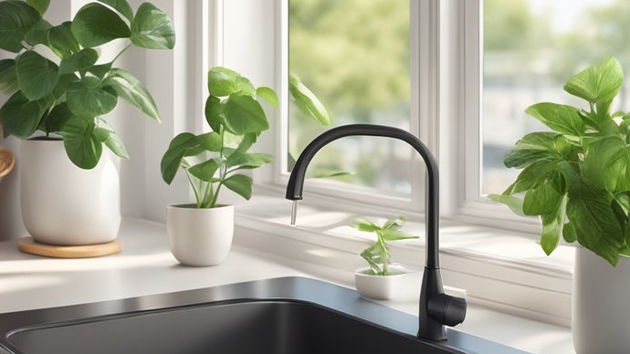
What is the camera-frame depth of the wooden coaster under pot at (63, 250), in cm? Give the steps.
Edges: (17, 246), (121, 249)
Actual size across the view ≈ 22.0 cm
Size in pixels = √((121 − 17)² + (249 − 246)²) = 104 px
Focal length ≈ 1100 px
Depth = focal length × actual size / size in pixels = 1100 × 22.0 / 104 = 232.7 cm
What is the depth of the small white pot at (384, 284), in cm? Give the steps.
Edges: (354, 282), (406, 279)
Actual size across the view ≈ 8.7 cm
Size in pixels = √((406 − 354)² + (282 − 279)²) = 52 px
Depth = focal length × actual size / size in pixels = 1100 × 8.7 / 52 = 184.0 cm
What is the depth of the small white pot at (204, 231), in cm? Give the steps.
Edges: (166, 233), (233, 233)
Actual size across the view ≈ 13.2 cm
Size in pixels = 233 − 166 = 67 px
Depth = focal length × actual size / size in pixels = 1100 × 13.2 / 67 = 216.7 cm
